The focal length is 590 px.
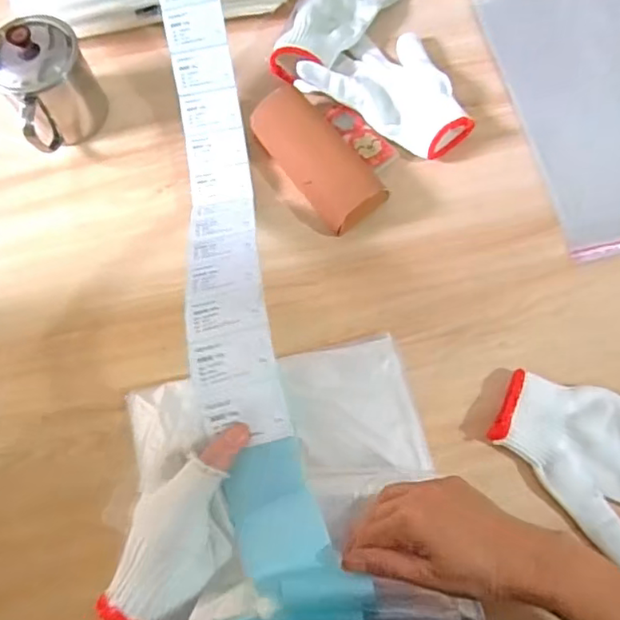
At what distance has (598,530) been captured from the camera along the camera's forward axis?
46.9 cm

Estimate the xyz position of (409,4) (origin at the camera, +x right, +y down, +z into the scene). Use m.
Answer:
(0.113, -0.347, 0.667)

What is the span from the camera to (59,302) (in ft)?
1.891

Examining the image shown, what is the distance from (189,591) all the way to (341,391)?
0.213 m

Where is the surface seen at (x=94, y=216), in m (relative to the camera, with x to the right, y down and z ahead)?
(-0.222, -0.096, 0.606)

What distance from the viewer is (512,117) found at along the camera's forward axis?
59.9 centimetres

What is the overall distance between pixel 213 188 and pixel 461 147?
0.837 feet

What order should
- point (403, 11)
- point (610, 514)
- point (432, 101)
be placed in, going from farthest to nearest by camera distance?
point (403, 11), point (432, 101), point (610, 514)

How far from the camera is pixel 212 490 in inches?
14.97

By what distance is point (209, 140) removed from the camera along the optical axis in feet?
1.979

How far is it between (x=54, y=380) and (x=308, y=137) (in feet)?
1.084

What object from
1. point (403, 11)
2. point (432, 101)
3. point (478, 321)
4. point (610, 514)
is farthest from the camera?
point (403, 11)

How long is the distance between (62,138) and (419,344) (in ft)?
1.413

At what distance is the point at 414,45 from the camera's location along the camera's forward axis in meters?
0.625

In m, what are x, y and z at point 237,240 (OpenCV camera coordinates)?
(-0.061, -0.059, 0.498)

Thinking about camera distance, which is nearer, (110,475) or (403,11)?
(110,475)

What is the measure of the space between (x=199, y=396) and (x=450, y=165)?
35.7 centimetres

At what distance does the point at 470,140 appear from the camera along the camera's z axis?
601 mm

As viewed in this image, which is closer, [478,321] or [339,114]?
[478,321]

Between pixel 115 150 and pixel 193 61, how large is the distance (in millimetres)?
127

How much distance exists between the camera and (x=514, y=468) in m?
0.498

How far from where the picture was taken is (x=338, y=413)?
0.523m

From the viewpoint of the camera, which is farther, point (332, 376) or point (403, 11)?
point (403, 11)
